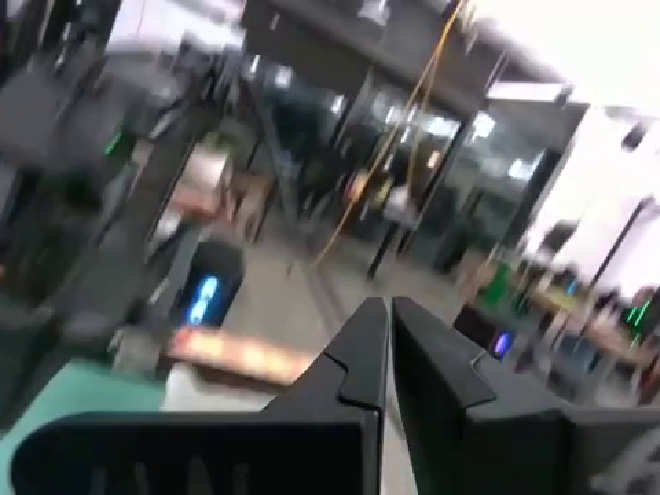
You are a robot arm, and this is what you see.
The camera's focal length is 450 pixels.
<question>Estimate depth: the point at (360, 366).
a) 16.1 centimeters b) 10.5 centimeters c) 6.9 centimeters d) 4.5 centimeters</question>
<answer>c)</answer>
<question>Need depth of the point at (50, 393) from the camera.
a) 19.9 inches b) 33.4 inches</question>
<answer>a)</answer>
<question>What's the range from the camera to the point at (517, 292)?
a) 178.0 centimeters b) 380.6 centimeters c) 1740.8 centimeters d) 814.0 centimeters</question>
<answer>b)</answer>
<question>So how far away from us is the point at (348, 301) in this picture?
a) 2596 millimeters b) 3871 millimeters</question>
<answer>b)</answer>
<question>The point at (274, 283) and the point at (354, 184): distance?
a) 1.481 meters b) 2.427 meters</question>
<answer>a)</answer>
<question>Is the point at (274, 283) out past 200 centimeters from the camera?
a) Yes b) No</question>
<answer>a)</answer>
